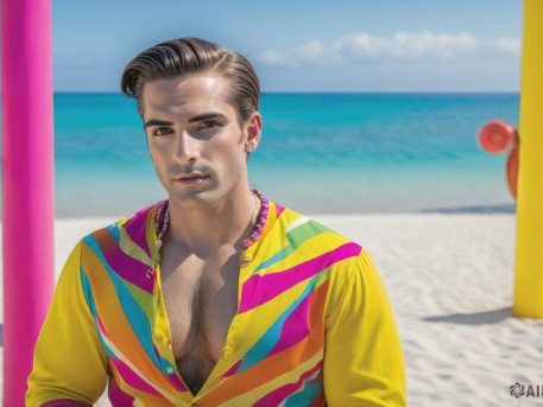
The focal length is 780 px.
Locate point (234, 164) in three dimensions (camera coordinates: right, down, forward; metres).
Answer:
(-0.09, -0.09, 1.84)

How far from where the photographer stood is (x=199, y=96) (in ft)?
5.89

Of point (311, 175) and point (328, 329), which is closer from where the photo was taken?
point (328, 329)

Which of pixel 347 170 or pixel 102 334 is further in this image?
pixel 347 170

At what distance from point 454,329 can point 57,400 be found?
476 centimetres

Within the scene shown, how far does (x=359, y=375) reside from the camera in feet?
5.78

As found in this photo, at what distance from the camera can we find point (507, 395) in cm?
476

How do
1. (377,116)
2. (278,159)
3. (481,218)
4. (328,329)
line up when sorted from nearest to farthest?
(328,329)
(481,218)
(278,159)
(377,116)

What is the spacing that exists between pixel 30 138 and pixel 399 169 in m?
24.8

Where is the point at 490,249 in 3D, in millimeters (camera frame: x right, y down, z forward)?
(2801, 594, 10061)

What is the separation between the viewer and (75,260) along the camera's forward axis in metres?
1.90

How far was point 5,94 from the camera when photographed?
3.62 metres

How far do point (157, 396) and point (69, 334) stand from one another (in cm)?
27

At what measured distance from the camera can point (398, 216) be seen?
45.3 ft

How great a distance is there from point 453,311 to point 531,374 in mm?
1681

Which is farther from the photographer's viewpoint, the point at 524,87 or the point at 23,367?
the point at 524,87

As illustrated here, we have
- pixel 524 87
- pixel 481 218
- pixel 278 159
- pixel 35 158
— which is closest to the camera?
pixel 35 158

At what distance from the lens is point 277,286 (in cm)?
178

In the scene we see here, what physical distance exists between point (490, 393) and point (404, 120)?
42739mm

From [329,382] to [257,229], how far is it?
0.40 metres

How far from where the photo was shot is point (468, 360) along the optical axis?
213 inches

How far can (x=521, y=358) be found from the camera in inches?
213

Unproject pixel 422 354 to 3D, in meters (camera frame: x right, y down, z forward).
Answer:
(1.06, 1.06, 5.53)
